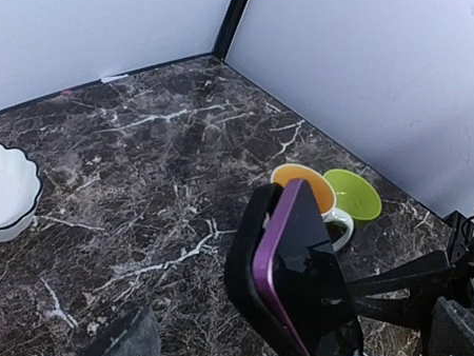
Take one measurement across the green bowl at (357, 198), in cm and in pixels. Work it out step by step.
Real span ≈ 11.5 cm
Edge pixels: (325, 173), (380, 214)
Span in pixels = √((380 − 325)² + (214 − 173)²) = 69 px
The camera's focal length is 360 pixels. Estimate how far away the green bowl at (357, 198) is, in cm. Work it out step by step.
Distance from the camera = focal length × real span / span in pixels = 360 × 11.5 / 69 = 60.0 cm
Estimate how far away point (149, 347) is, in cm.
7.8
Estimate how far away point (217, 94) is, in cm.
75.6
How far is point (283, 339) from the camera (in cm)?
13.2
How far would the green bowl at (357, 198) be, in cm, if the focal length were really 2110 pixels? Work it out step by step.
Distance from the camera = focal length × real span / span in pixels = 2110 × 11.5 / 69 = 351.7 cm
